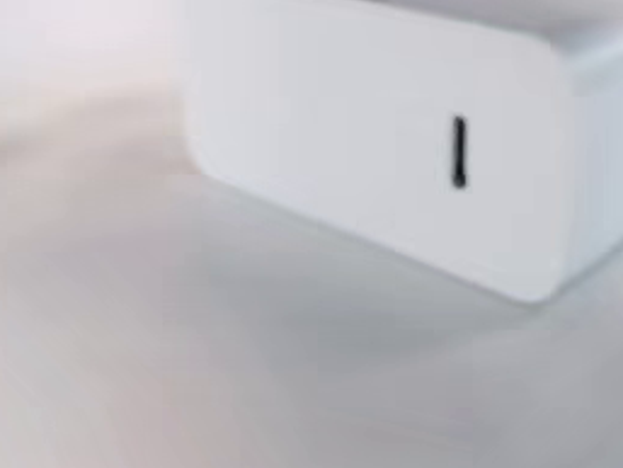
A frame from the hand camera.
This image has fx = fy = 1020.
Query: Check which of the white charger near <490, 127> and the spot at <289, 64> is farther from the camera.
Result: The more distant is the spot at <289, 64>.
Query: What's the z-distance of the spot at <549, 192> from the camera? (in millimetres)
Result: 133 mm, roughly.
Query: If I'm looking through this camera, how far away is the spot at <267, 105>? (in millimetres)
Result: 162 mm from the camera.
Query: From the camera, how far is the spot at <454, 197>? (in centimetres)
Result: The depth is 14.3 cm.
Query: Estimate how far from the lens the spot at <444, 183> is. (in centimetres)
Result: Somewhere near 14.3 cm.
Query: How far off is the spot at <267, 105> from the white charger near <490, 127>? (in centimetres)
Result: My estimate is 4.2 cm.
